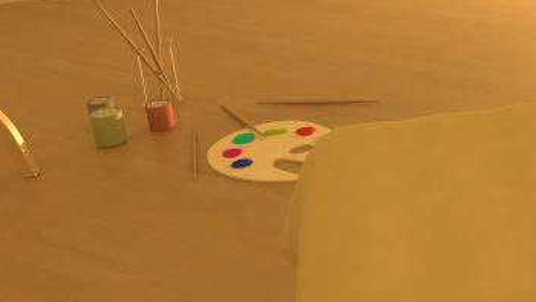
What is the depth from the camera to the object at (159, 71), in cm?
332.8
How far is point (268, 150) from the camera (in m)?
2.934
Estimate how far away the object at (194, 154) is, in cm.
299.1
